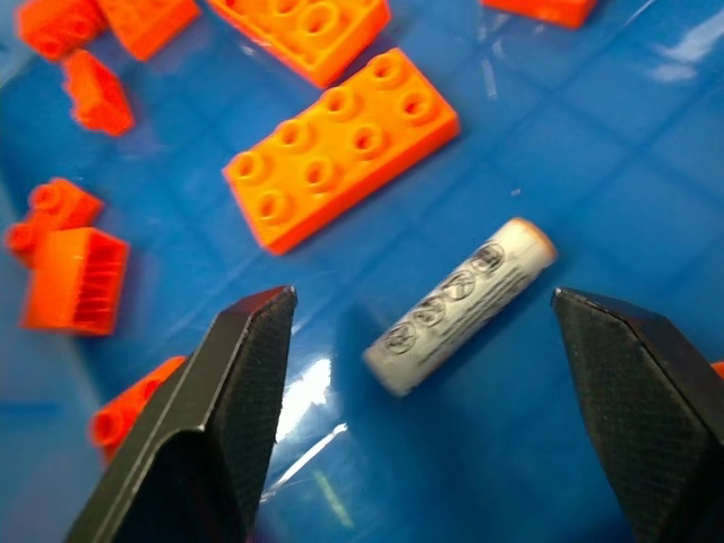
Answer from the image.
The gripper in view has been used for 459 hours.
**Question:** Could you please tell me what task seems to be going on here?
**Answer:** Picking up a small cylinder

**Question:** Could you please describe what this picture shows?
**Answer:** Two dark gripper fingers are positioned around a small whitish cylinder with printed markings, which lies on a shiny blue surface among scattered orange toy bricks.

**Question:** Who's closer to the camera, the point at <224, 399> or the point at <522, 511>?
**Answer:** For the point at <224, 399> versus the point at <522, 511>, closer to the camera is the point at <224, 399>.

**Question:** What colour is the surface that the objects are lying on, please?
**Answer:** Blue

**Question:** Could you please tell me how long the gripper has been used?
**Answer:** 459 hours

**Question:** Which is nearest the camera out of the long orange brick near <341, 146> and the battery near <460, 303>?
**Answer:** Between the long orange brick near <341, 146> and the battery near <460, 303>, the one more in the foreground is the battery.

